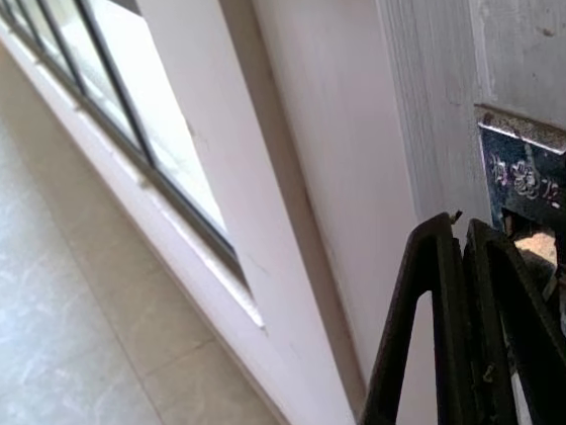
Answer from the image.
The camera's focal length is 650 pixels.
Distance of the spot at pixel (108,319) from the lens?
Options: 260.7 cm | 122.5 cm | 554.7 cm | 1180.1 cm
260.7 cm
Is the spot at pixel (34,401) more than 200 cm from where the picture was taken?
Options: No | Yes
Yes
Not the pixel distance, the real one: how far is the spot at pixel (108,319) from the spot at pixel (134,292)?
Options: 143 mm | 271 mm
143 mm
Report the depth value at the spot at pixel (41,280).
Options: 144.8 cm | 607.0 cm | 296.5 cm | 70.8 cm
296.5 cm
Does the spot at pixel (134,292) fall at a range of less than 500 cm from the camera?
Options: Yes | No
Yes
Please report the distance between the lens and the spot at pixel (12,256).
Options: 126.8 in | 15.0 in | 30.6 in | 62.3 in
126.8 in
